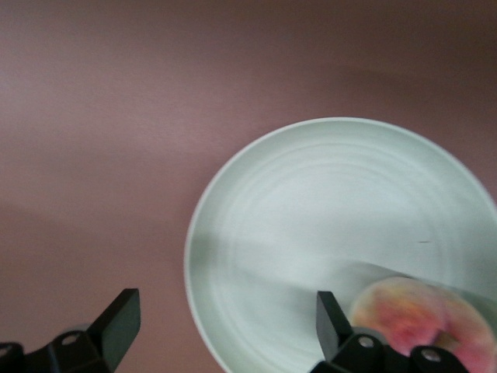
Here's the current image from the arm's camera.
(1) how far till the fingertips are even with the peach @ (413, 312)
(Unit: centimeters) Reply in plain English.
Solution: Ignoring sideways offset, the peach @ (413, 312) is ahead of the fingertips along the gripper's axis by 3.7 cm.
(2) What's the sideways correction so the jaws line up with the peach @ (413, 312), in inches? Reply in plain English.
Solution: With respect to the gripper tips, the lateral displacement of the peach @ (413, 312) is 4.9 in right.
